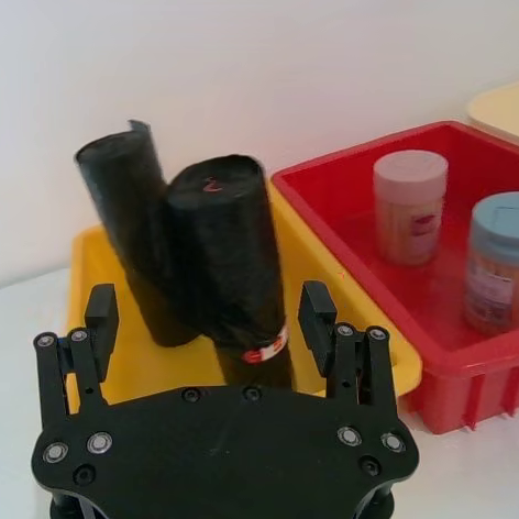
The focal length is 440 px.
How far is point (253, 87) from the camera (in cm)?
41.4
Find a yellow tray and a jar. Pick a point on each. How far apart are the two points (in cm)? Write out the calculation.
Yellow tray: at (143, 370), depth ≈ 31.9 cm
Jar: at (409, 177), depth ≈ 30.4 cm
Offset across the image ≈ 23.5 cm
Depth offset = 31.9 - 30.4 = 1.5 cm
Total distance = √(offset across the image² + depth offset²) = √(23.5² + 1.5²) = 23.5 cm
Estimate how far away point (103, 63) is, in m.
0.374
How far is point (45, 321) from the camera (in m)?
0.385
